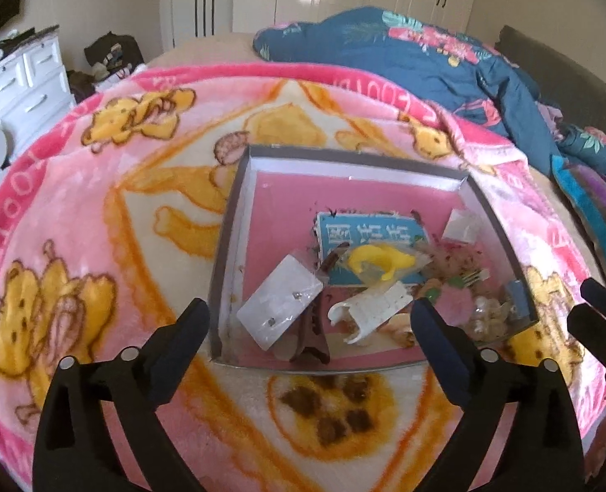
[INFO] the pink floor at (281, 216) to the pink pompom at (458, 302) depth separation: 7.2 cm
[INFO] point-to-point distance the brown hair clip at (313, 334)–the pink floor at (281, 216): 13.4 cm
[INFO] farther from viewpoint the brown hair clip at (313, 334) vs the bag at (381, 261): The bag
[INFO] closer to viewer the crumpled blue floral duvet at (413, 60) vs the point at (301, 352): The point at (301, 352)
